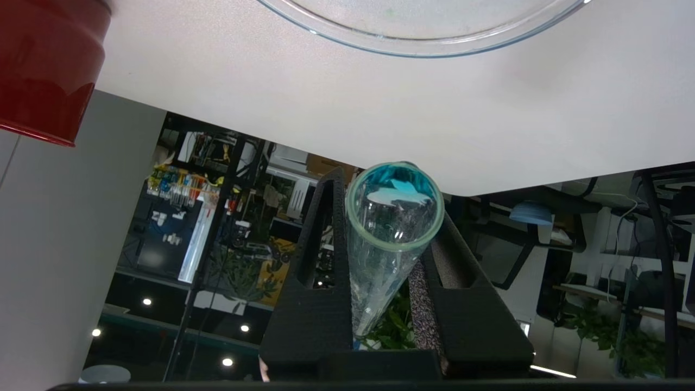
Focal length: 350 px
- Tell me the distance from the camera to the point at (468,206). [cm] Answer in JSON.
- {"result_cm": 218.1}
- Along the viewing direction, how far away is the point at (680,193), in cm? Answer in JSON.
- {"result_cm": 25.9}
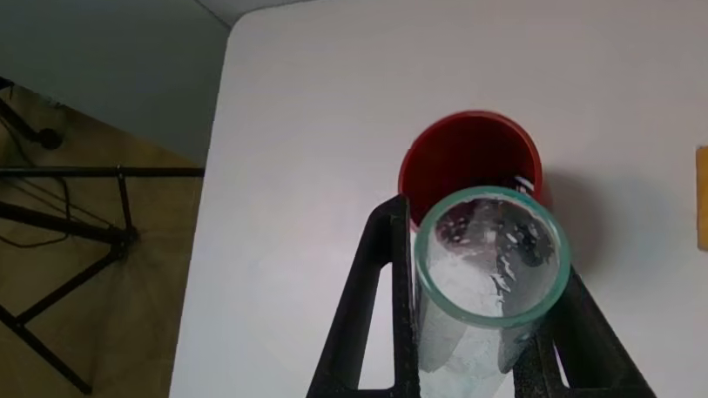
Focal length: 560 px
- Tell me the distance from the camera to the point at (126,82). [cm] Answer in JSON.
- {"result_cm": 78.2}
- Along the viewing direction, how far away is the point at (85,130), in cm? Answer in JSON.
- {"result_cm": 190.4}
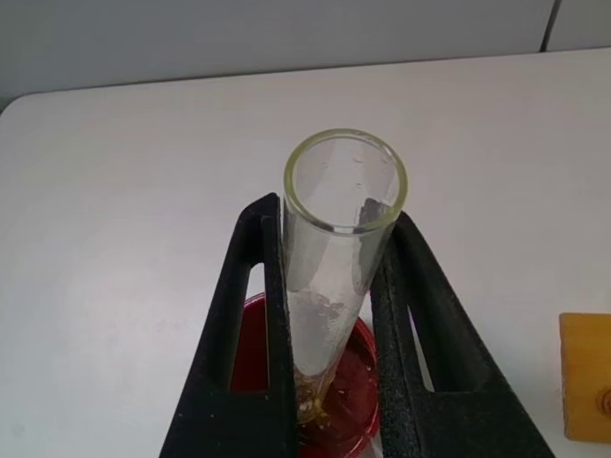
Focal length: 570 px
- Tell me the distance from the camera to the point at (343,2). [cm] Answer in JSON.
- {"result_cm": 31.5}
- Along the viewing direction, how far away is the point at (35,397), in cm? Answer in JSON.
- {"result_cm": 37.1}
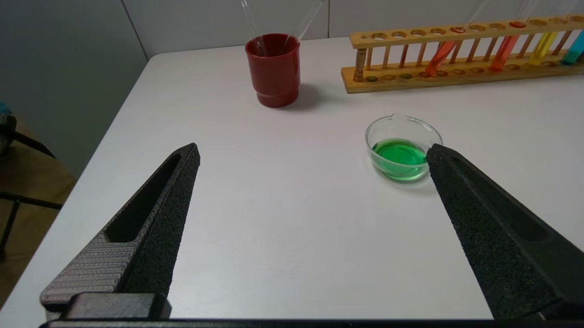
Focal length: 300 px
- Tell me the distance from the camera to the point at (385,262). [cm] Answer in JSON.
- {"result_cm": 29.0}
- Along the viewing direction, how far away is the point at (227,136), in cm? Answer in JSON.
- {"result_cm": 43.7}
